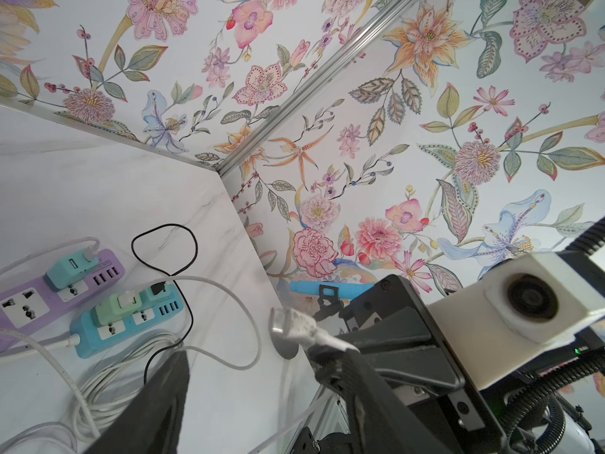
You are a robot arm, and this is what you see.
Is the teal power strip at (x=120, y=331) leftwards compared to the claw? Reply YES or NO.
YES
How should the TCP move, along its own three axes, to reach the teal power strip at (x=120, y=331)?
left: 20.0 centimeters, down: 19.5 centimeters, forward: 18.5 centimeters
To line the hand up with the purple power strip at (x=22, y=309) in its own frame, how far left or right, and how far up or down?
left: 26.9 centimeters, down: 12.0 centimeters
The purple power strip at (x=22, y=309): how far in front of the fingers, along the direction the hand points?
~14.6 centimeters
